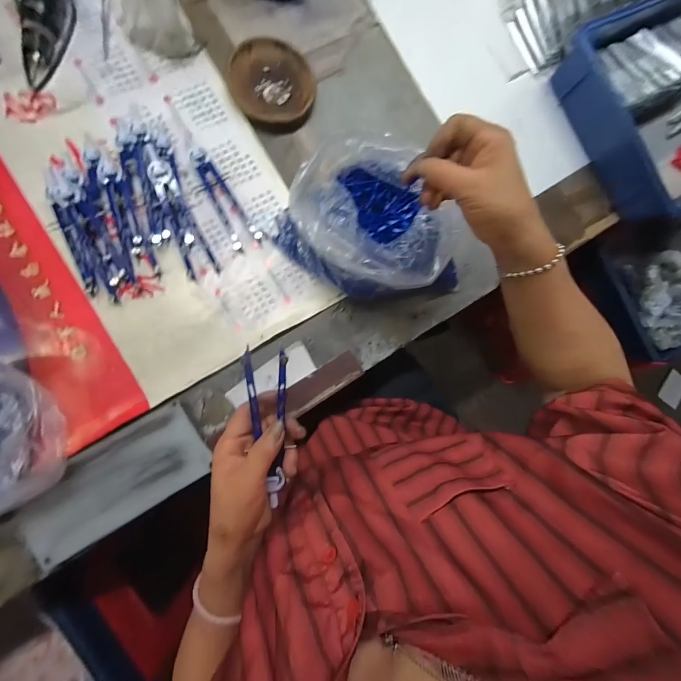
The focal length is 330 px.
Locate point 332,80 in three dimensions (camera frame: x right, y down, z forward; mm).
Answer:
(-11, -364, 456)

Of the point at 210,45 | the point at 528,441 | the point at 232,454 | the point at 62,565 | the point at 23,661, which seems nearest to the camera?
the point at 528,441

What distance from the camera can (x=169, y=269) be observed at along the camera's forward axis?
400 millimetres

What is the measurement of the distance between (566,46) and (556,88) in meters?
0.05

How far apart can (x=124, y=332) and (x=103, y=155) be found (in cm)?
21.2

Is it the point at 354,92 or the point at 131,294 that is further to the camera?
the point at 354,92

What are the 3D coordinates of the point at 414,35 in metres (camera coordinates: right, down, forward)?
(0.113, -0.468, 0.499)

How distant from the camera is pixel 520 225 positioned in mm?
280

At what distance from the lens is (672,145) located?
0.53 m

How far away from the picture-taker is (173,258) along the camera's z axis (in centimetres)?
39.9

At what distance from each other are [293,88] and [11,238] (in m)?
0.39

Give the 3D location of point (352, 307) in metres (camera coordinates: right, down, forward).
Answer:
(0.016, -0.043, 0.427)

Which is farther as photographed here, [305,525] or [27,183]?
[27,183]

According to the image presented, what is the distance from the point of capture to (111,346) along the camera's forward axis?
385mm

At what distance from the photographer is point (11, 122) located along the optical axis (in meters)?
0.39

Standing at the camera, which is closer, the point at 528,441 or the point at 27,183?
the point at 528,441

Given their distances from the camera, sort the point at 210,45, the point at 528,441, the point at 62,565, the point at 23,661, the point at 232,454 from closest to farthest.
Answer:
the point at 528,441, the point at 232,454, the point at 62,565, the point at 210,45, the point at 23,661

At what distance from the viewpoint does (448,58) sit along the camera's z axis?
0.50 meters

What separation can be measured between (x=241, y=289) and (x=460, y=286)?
0.30m

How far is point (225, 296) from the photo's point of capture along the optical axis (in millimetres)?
407

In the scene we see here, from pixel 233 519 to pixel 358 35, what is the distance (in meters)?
0.63

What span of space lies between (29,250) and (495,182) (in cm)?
50.6

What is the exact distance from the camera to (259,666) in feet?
0.74
